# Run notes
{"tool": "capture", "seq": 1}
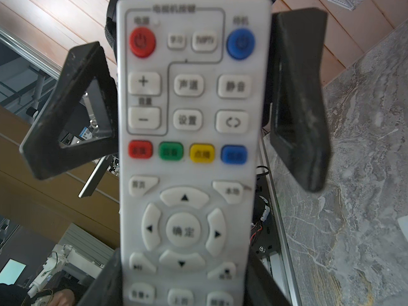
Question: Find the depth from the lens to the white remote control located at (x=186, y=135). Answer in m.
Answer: Around 0.068 metres.

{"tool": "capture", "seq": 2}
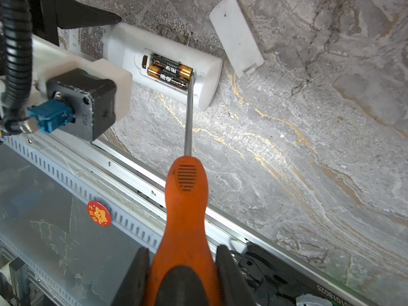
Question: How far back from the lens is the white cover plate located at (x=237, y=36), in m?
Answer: Approximately 0.178 metres.

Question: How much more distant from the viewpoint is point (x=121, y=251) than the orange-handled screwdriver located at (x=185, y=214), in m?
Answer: 0.270 metres behind.

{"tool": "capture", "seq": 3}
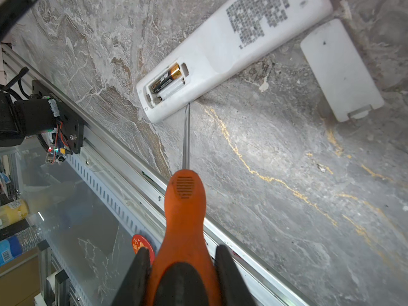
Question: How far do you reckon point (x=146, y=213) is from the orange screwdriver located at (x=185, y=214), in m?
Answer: 0.232 metres

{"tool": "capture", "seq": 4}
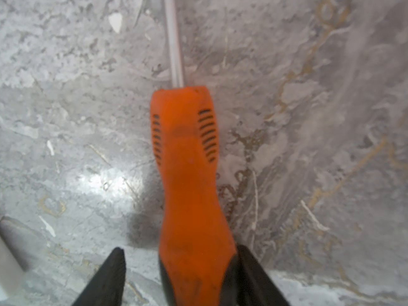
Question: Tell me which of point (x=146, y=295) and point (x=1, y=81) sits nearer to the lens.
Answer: Point (x=1, y=81) is closer.

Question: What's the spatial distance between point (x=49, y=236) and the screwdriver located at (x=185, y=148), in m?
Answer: ~0.095 metres

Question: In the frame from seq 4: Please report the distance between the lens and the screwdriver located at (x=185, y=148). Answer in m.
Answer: Close to 0.063 metres.

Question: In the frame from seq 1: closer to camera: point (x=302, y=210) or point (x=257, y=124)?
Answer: Pretty sure it's point (x=257, y=124).

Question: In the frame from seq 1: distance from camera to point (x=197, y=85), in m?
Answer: 0.064 metres or so.

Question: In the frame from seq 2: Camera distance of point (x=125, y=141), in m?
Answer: 0.272 metres or so.

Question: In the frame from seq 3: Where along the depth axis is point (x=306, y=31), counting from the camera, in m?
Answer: Point (x=306, y=31) sits about 0.155 metres away.

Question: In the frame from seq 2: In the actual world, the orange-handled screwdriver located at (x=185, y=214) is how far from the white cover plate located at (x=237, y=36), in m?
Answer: ~0.149 metres

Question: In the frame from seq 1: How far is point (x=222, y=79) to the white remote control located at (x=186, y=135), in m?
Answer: Just about 0.020 metres.

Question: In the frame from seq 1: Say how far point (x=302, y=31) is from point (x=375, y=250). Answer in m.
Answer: 0.370 metres

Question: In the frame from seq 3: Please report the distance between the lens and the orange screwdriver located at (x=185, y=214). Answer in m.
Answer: I'd estimate 0.098 metres.

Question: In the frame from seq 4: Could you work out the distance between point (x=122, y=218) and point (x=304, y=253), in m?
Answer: That's roughly 0.082 metres.

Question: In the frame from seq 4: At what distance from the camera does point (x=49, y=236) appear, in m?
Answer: Point (x=49, y=236) sits about 0.104 metres away.

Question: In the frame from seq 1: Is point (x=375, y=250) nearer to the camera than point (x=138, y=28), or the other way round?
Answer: I'd say point (x=138, y=28).

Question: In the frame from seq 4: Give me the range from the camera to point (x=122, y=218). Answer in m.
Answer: Around 0.098 metres.

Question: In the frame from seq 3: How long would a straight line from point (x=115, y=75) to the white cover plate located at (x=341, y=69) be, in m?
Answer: 0.250 metres or so.

